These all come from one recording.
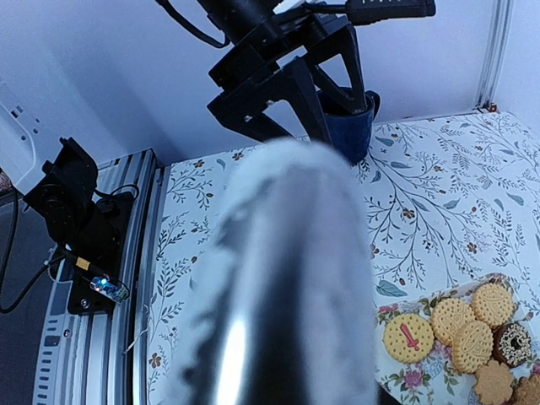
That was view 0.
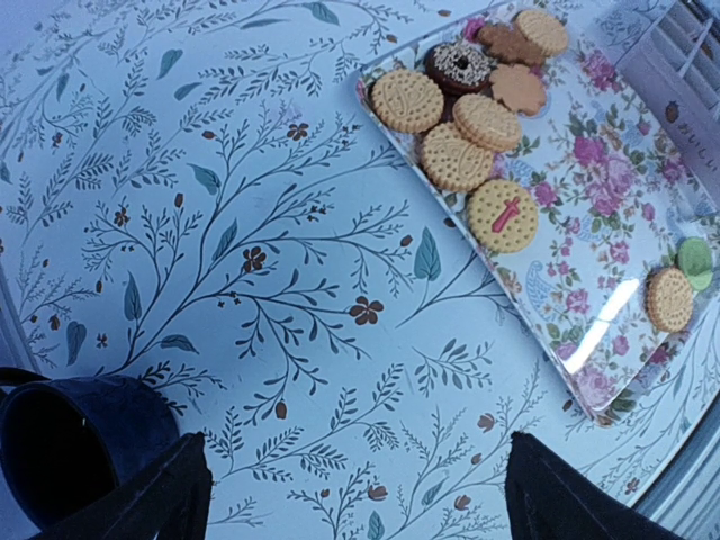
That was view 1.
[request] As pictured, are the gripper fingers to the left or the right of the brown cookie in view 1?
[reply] left
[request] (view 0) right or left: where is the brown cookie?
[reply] right
